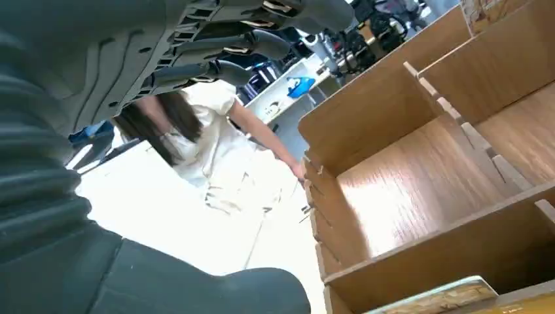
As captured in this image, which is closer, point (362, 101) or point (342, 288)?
point (342, 288)

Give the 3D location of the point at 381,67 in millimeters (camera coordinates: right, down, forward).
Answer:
(77, -66, 205)

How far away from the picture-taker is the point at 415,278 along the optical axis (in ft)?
0.43

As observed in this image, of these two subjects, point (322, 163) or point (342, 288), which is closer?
point (342, 288)

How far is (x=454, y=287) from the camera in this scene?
0.08 metres

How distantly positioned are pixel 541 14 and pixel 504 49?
0.02m

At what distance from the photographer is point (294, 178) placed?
92.8 centimetres

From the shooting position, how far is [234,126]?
3.221 ft

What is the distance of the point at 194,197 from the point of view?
0.54m

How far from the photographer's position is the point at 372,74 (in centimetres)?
20.8

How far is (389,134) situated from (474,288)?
159 millimetres

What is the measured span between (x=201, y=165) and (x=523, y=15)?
0.87m

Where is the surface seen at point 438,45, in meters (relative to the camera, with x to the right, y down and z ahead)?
(0.111, -0.077, 0.192)

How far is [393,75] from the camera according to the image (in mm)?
206

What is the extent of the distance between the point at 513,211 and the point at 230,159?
86.7 centimetres

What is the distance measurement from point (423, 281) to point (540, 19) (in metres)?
0.16

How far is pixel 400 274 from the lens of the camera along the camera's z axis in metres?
0.13

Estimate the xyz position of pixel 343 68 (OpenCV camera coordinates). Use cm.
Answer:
(54.3, -72.5, 227.2)

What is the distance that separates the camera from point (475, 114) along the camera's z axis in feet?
0.60

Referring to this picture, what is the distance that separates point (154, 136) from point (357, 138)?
0.76 metres

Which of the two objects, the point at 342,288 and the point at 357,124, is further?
the point at 357,124
